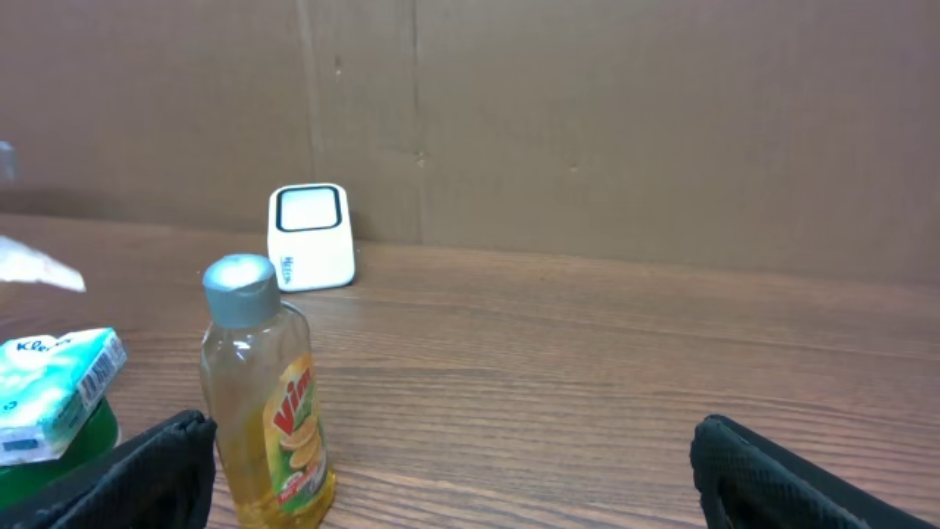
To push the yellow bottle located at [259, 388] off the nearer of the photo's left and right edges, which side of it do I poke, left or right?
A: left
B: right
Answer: B
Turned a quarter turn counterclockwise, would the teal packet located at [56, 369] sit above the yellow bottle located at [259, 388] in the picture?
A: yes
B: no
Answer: B
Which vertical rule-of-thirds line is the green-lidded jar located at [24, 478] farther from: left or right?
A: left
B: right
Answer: B
